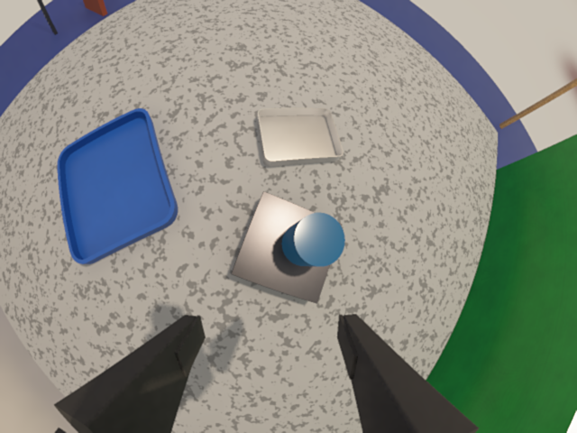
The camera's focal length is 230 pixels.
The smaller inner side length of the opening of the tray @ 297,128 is 0.08m.
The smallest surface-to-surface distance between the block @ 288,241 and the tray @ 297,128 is 0.05m.
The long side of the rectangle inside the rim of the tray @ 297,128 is 0.11m.
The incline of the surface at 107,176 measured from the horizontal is 0°.
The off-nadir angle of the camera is 17°.
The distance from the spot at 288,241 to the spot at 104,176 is 0.27m.
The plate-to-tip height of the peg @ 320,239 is 0.05m.
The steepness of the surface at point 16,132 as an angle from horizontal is 0°.
